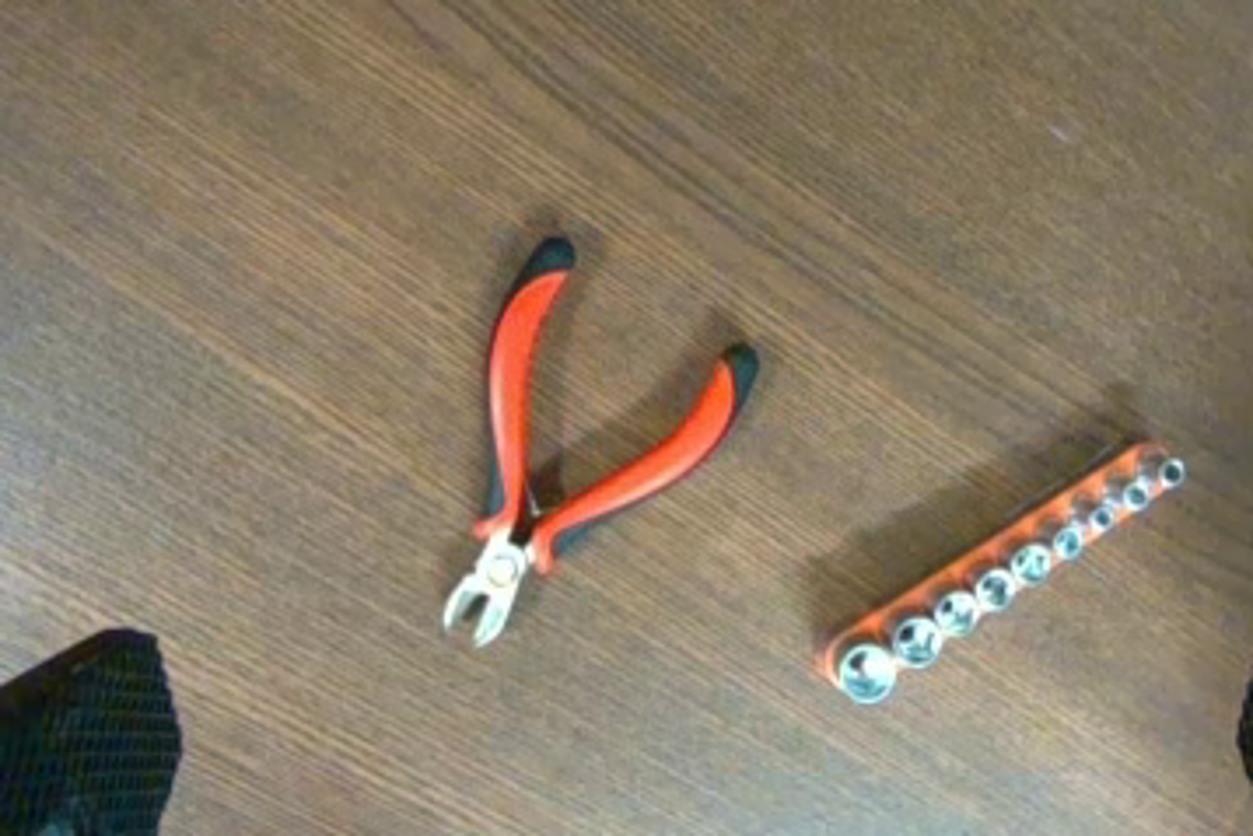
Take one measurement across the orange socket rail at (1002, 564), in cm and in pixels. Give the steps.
Real span ≈ 12.3 cm
Edges: (835, 683), (1166, 449)
Apparent span = √((1166 - 835)² + (683 - 449)²) = 405 px
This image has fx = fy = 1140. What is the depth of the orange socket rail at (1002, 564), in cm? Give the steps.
Distance from the camera = focal length × real span / apparent span = 1140 × 12.3 / 405 = 34.6 cm
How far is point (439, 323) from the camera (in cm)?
31.2
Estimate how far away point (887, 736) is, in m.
0.331
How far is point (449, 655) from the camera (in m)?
0.309
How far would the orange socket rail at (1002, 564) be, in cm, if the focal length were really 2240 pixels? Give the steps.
Distance from the camera = focal length × real span / apparent span = 2240 × 12.3 / 405 = 68.0 cm
